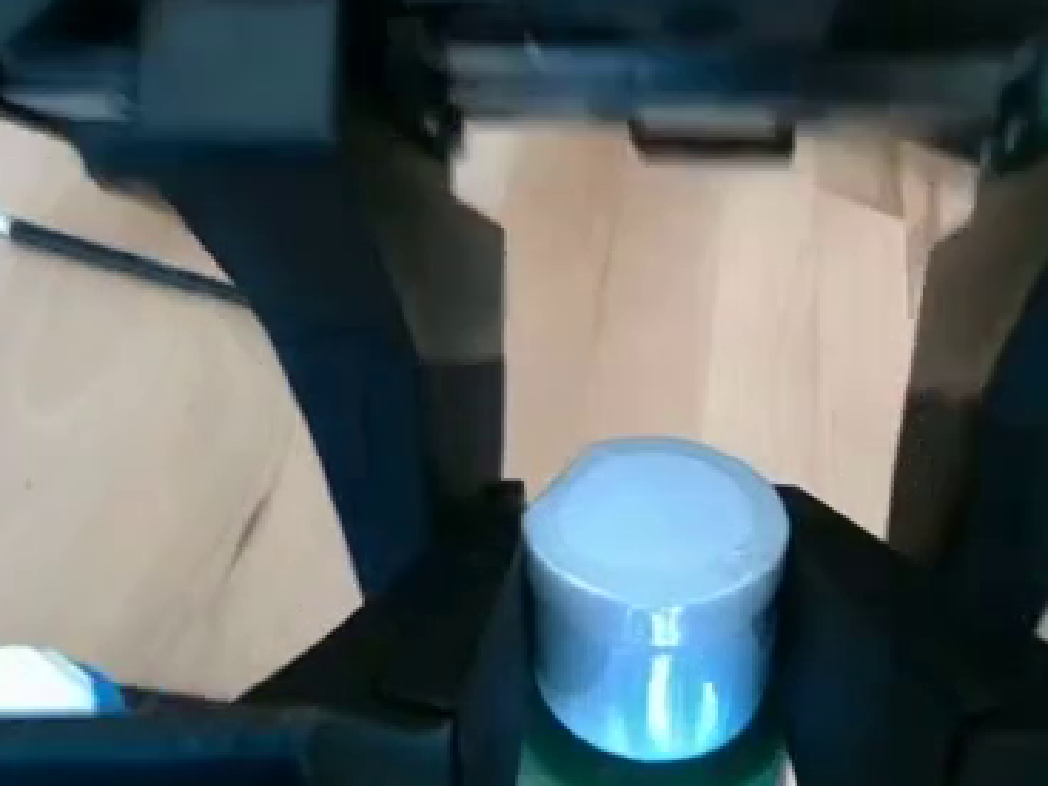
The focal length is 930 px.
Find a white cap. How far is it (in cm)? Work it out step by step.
Location: (656, 522)
Edges: (656, 439), (656, 758)
Apparent size = 758 - 439 = 319 px
Physical size ≈ 3.1 cm
Distance = focal length · physical size / apparent size = 930 · 3.1 / 319 = 9.0 cm
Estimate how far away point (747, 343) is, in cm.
36.4
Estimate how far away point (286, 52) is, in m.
0.077
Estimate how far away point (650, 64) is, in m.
0.094
